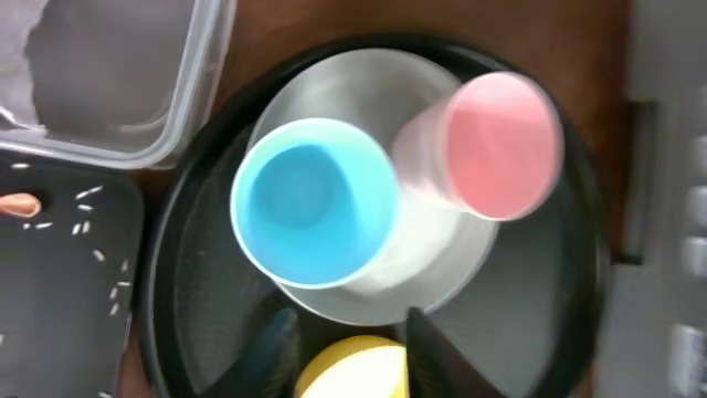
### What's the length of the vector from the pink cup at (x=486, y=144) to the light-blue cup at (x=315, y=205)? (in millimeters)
105

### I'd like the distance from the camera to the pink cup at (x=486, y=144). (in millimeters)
200

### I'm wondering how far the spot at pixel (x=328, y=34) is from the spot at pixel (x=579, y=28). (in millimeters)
228

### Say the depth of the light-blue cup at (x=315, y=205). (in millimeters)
220

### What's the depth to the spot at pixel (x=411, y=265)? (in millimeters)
274

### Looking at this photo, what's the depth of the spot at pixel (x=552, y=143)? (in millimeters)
198

